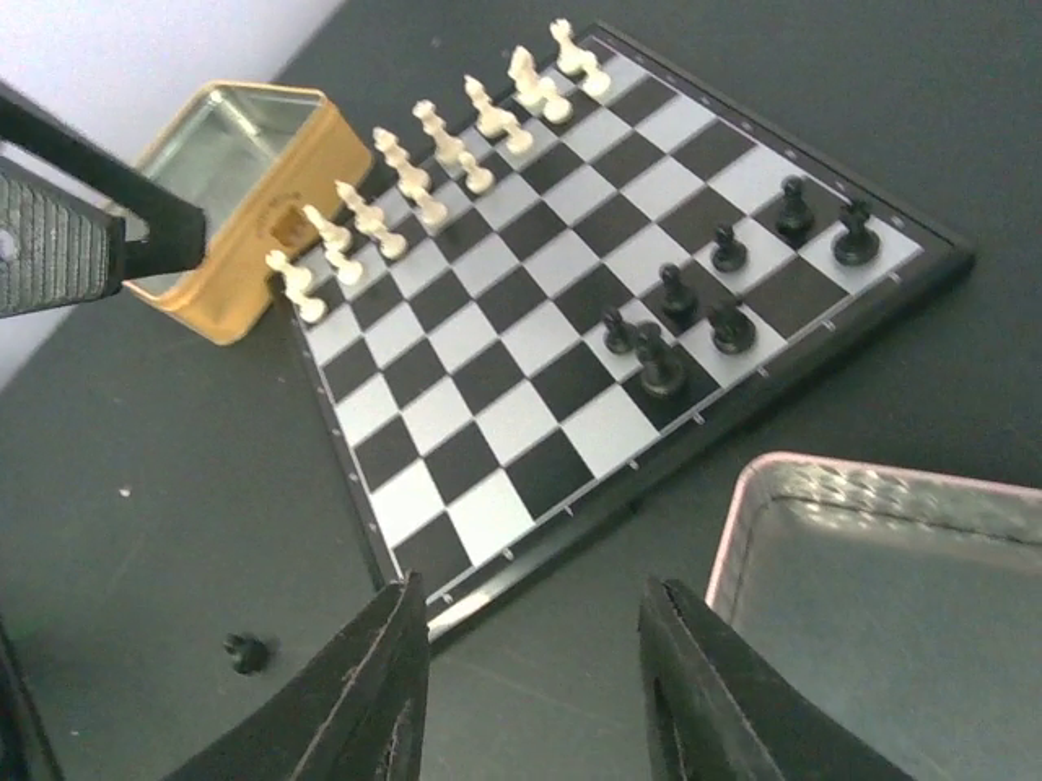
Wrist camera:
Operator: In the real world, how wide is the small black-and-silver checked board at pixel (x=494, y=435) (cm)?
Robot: 26.9 cm, roughly.
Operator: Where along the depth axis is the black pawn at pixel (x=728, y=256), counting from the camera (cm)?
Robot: About 27.7 cm from the camera.
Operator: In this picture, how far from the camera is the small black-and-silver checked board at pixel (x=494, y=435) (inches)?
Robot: That's 11.5 in.
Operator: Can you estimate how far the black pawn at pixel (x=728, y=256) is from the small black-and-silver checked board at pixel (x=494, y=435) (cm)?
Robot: It's about 13.0 cm.
